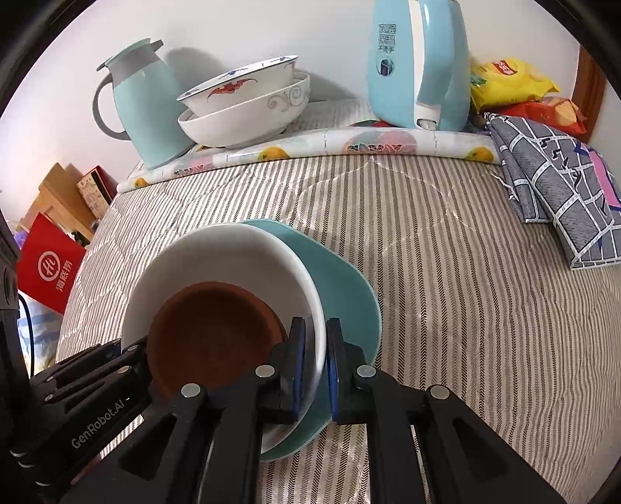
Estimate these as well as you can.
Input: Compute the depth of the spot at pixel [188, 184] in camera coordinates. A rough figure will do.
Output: about 29cm
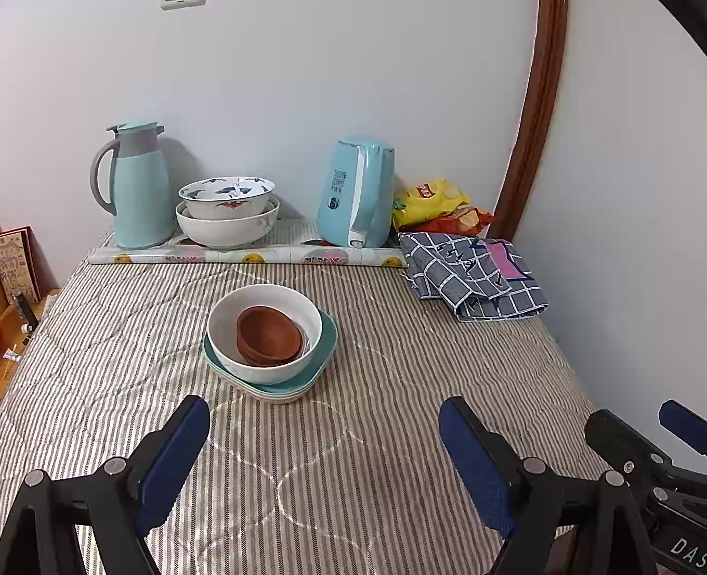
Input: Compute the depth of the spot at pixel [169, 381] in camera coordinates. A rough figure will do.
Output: about 32cm
